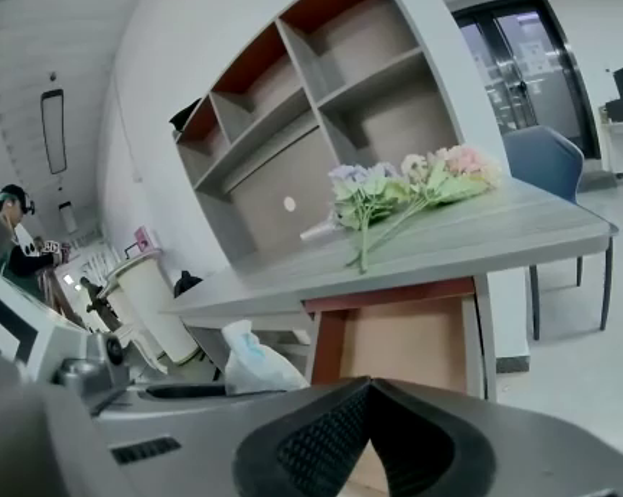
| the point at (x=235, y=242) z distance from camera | 92.2cm |
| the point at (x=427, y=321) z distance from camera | 22.0cm |
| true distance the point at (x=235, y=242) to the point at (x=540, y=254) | 95.4cm |
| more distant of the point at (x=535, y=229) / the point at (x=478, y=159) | the point at (x=478, y=159) |
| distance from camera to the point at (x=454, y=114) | 29.5cm |
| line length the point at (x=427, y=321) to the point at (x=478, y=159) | 24.7cm |
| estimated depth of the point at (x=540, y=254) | 7.5cm |
